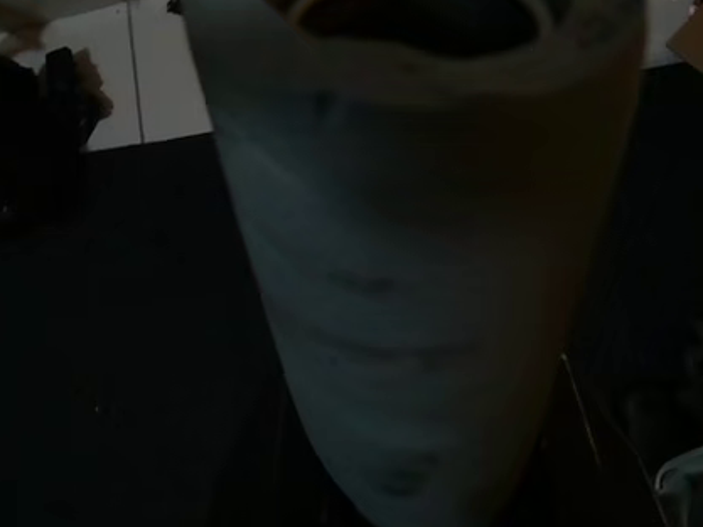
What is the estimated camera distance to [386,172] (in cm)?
4.8

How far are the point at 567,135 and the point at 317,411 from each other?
3.1cm

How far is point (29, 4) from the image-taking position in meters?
0.662

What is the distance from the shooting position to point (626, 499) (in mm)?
63

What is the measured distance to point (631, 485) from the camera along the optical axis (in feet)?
0.212

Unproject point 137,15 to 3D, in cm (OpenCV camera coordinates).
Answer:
(-21.3, -24.7, 68.1)

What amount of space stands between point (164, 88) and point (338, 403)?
2.201ft

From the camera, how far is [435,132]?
4.7 cm

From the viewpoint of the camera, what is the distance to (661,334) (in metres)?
0.520

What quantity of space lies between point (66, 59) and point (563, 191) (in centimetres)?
73.9

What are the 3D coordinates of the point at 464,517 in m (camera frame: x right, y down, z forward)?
(0.011, 0.024, 0.065)

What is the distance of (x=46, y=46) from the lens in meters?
0.719

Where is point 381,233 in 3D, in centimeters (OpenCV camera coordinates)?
(0.2, -0.2, 5.1)

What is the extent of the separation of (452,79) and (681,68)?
54.6 cm

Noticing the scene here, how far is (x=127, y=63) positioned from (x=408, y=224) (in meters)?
0.708

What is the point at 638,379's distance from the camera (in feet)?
1.725

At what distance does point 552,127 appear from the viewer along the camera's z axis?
0.158ft
